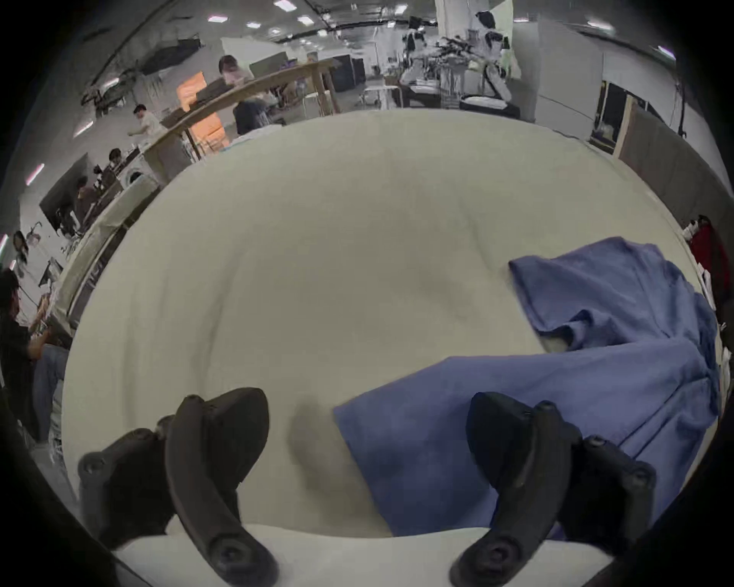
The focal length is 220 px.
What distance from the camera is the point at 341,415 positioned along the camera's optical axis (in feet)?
0.34

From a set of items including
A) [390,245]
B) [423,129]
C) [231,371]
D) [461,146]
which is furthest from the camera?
[423,129]

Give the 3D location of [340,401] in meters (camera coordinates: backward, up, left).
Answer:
(-0.111, -0.060, 0.015)

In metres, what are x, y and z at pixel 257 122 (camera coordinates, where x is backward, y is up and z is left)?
(-1.486, 1.651, 1.058)

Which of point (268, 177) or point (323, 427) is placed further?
point (268, 177)

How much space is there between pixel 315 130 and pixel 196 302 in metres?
0.50

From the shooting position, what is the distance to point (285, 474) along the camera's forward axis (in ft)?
0.29

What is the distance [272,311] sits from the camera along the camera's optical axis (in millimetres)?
149

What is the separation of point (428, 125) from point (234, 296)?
1.606 ft

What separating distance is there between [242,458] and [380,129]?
0.52 meters

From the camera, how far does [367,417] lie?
100 mm

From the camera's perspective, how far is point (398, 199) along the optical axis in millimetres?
208

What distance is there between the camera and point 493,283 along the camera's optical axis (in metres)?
0.14

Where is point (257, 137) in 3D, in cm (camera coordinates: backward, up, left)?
(-52.7, 50.6, 35.5)

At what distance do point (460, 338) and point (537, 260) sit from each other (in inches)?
3.39

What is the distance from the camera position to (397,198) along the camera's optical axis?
209mm

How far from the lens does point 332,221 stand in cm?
19.8

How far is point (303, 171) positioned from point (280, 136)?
0.34 metres

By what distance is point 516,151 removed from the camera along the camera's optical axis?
28.0 cm

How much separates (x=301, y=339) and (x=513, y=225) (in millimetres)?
209

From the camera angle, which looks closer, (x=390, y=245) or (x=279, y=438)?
(x=279, y=438)

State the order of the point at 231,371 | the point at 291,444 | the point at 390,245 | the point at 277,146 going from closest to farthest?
the point at 291,444 < the point at 231,371 < the point at 390,245 < the point at 277,146

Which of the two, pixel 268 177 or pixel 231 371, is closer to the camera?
pixel 231 371
